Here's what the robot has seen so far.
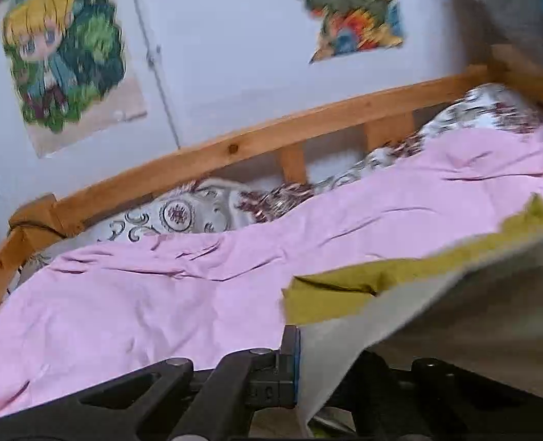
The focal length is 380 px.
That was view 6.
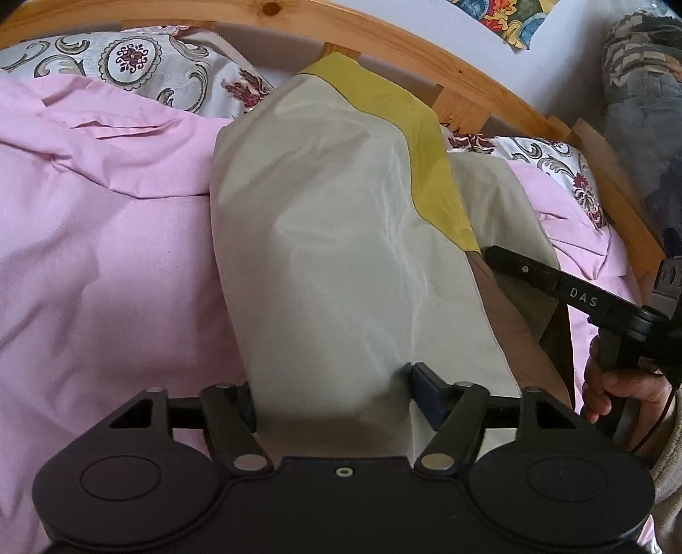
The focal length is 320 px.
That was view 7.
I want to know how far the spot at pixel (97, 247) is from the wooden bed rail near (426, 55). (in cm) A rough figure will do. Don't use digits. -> forty-four centimetres
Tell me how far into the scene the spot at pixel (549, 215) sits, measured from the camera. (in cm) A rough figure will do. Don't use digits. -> thirty-eight centimetres
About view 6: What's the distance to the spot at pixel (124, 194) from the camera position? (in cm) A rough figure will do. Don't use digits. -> seventy-one centimetres
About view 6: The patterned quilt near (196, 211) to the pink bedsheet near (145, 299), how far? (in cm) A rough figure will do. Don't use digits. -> twenty-four centimetres
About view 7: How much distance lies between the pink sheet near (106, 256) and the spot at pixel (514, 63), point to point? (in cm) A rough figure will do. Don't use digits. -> sixty-eight centimetres
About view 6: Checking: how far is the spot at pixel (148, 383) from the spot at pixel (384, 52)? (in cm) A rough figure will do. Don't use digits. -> eighty-five centimetres
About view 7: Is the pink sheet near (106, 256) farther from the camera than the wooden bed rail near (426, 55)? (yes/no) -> no
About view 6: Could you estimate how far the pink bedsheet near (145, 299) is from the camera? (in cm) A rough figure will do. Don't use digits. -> forty-seven centimetres
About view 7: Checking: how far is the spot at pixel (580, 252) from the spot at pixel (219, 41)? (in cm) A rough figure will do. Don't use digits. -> fifty-five centimetres
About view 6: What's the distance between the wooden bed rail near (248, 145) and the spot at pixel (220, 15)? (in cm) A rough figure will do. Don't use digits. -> twenty-eight centimetres
